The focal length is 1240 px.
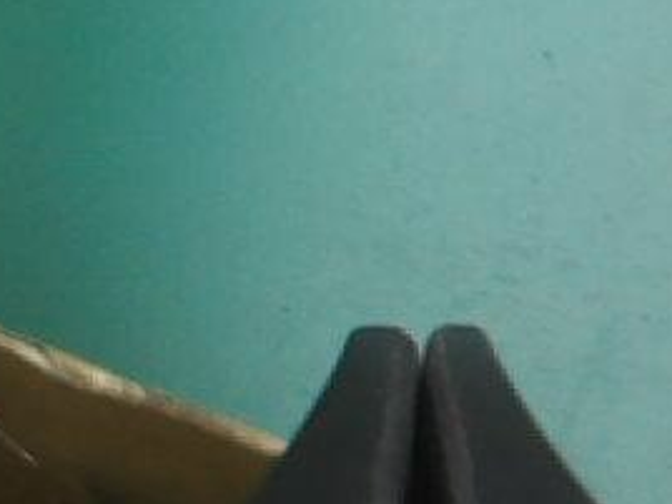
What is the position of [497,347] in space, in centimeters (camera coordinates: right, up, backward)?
(4.8, -2.8, -37.2)

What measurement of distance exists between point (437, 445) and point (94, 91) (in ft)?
1.08

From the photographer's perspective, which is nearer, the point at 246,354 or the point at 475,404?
the point at 475,404

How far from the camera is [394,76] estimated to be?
401 mm

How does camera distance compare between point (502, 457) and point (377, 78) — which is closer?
point (502, 457)

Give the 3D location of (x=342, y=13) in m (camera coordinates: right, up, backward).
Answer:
(0.002, 0.080, -0.410)

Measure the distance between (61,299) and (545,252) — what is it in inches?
5.84

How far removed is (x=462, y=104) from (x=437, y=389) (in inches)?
11.74

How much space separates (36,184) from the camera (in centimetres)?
40.1

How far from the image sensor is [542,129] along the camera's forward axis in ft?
1.28

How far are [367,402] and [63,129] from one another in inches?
12.66

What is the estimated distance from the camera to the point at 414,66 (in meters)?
0.40

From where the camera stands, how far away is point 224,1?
0.42 meters

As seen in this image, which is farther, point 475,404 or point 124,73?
point 124,73

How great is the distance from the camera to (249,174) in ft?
1.30

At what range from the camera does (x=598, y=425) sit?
36.3 cm

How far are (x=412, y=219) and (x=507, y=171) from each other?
34 millimetres

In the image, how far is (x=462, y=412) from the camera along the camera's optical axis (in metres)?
0.10

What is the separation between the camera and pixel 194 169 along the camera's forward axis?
15.66 inches

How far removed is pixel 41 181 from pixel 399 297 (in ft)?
0.40

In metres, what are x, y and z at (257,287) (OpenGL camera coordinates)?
(-0.024, -0.010, -0.384)
